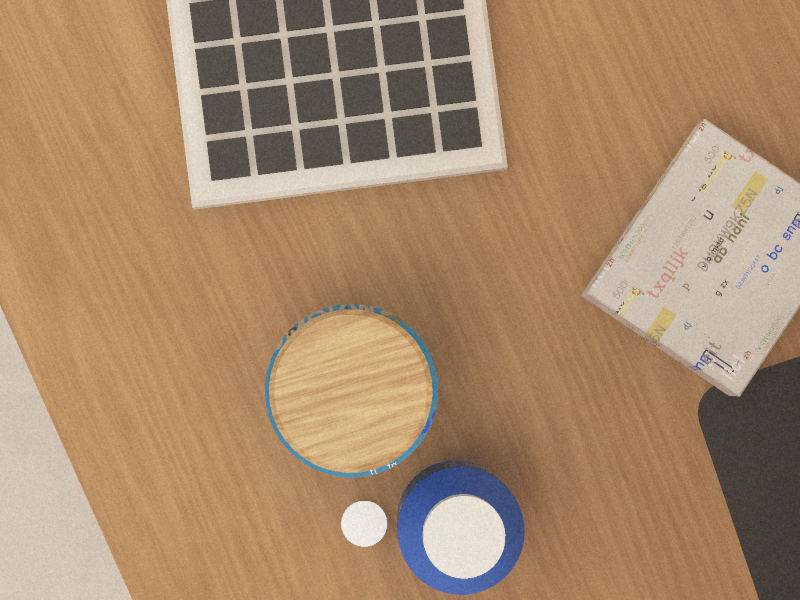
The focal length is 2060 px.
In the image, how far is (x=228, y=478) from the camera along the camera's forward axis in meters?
0.851

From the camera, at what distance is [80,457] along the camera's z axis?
85.1 cm

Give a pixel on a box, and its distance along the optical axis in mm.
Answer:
[709, 260], 827 mm

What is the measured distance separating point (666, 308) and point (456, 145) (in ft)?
0.353

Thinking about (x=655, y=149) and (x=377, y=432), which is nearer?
(x=377, y=432)

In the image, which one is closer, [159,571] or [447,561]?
[447,561]

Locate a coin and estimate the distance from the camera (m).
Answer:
(364, 523), 0.849 m

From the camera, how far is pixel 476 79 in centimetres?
84.4

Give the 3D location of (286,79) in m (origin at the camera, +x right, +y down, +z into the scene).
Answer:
(-0.046, -0.090, 0.843)

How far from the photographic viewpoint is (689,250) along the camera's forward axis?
827mm

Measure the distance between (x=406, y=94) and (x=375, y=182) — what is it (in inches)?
1.49

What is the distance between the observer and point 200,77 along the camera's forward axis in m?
0.840

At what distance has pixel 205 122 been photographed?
33.05 inches

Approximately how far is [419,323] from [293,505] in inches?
3.59

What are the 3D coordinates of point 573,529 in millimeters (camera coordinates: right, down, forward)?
(72, 95, 851)

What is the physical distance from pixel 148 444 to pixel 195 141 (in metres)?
0.126

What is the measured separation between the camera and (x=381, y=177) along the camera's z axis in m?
0.842

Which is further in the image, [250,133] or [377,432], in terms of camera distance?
[250,133]

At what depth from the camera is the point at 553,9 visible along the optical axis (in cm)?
85.9
